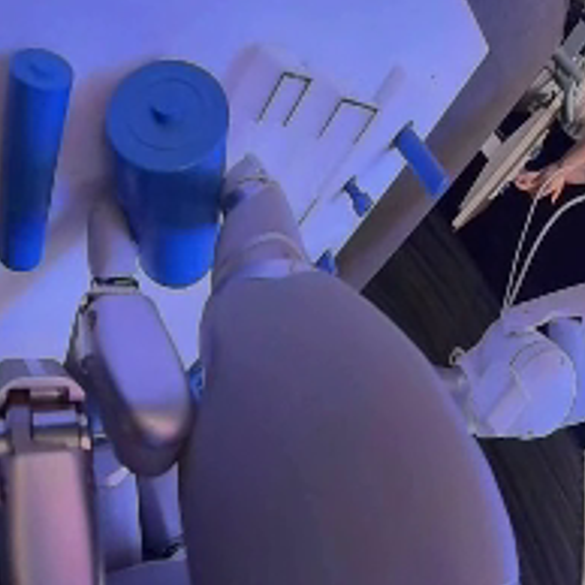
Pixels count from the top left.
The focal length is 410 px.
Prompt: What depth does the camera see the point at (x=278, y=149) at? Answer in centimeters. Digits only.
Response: 16.1

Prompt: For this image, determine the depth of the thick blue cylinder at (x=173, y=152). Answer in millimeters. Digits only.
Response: 95

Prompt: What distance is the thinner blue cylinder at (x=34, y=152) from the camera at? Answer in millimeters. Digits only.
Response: 76

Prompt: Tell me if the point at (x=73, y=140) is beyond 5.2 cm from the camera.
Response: Yes.

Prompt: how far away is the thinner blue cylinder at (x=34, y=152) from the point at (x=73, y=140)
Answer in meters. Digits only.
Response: 0.025

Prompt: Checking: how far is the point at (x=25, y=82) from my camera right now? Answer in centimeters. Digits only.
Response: 6.5

